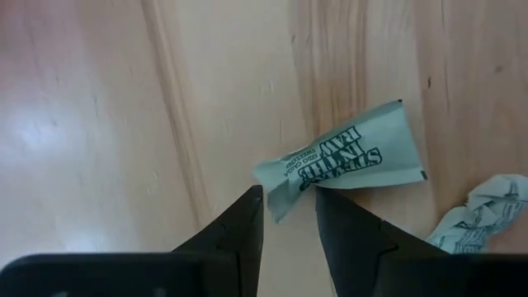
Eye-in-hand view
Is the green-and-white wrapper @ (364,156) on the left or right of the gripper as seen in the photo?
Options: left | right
right
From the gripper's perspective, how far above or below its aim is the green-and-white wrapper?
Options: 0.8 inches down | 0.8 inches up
0.8 inches up
